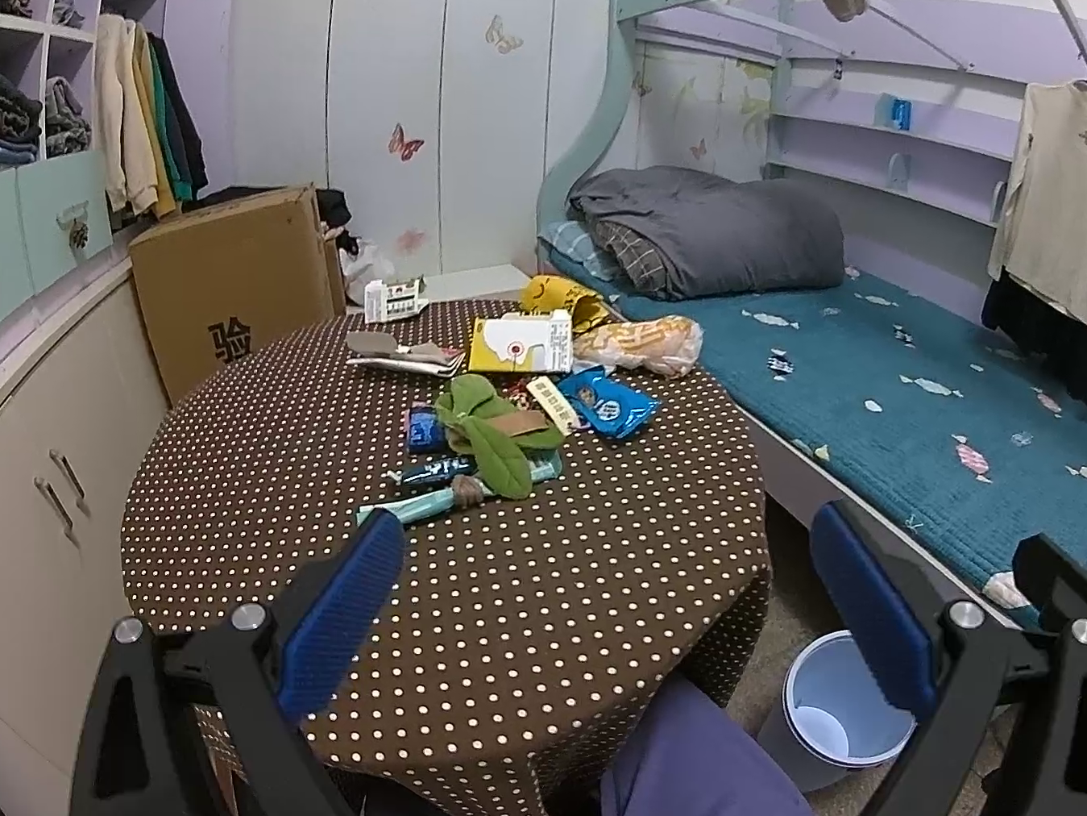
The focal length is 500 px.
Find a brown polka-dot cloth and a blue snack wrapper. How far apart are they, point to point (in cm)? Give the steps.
Brown polka-dot cloth: at (481, 597), depth ≈ 25.2 cm
Blue snack wrapper: at (607, 405), depth ≈ 41.2 cm
Offset across the image ≈ 12.2 cm
Depth offset = 41.2 − 25.2 = 16.0 cm
Straight-line distance = √(offset across the image² + depth offset²) = √(12.2² + 16.0²) = 20.1 cm
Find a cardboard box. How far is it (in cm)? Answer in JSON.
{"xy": [231, 283], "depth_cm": 81.1}
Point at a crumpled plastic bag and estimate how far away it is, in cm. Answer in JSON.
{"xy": [642, 343], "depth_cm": 47.3}
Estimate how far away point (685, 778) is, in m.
0.285
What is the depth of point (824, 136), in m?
1.891
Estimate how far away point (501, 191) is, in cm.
172.5
